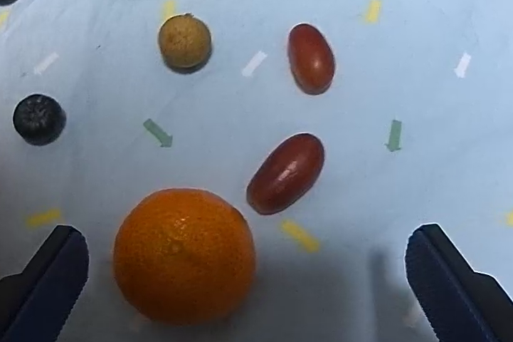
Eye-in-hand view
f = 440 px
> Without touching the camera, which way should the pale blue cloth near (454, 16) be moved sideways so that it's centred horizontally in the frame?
left
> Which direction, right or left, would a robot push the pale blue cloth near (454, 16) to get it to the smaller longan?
left
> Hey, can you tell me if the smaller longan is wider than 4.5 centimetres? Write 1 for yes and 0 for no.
0
